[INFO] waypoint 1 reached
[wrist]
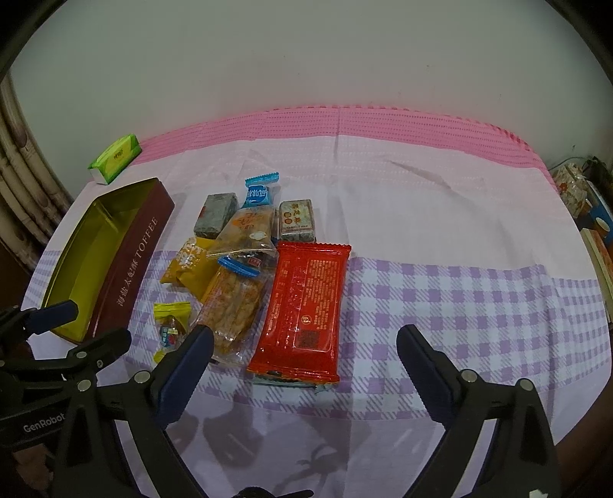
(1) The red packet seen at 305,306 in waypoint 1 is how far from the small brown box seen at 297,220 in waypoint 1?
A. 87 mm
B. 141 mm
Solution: A.
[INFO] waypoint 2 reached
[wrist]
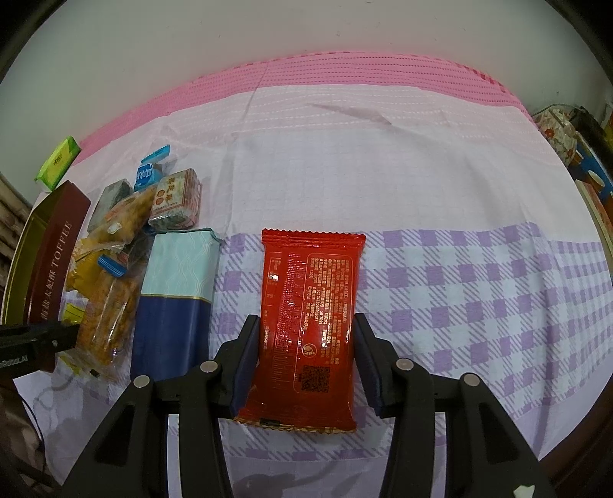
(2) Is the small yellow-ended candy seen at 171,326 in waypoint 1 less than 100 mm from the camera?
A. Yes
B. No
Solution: B.
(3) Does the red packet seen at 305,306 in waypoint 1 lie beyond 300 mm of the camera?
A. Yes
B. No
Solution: B.
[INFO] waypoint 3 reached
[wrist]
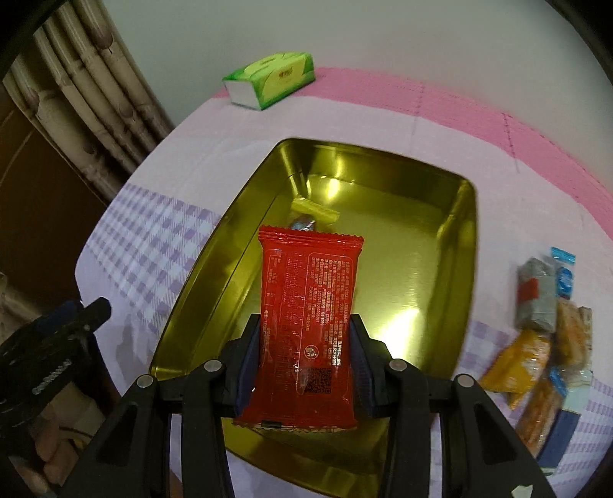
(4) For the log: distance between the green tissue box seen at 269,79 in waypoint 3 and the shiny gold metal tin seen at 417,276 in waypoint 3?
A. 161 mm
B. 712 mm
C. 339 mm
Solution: C.
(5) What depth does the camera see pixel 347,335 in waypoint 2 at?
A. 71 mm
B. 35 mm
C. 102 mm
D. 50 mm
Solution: C.
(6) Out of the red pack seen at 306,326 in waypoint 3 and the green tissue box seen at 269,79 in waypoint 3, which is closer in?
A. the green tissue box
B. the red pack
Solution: B.
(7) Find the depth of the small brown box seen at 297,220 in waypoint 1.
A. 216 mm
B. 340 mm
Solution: A.
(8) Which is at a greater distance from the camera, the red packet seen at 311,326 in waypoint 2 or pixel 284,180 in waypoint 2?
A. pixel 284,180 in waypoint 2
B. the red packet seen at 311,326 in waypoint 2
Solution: A.
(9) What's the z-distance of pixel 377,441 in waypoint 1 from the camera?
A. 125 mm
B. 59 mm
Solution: A.
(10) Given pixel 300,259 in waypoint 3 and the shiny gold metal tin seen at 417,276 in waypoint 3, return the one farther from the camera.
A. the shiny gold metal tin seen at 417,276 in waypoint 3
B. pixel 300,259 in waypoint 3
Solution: A.
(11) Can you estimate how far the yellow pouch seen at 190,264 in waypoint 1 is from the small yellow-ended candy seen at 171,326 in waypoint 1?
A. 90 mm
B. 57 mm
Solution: B.
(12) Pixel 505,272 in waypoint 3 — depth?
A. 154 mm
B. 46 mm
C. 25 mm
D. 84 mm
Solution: A.
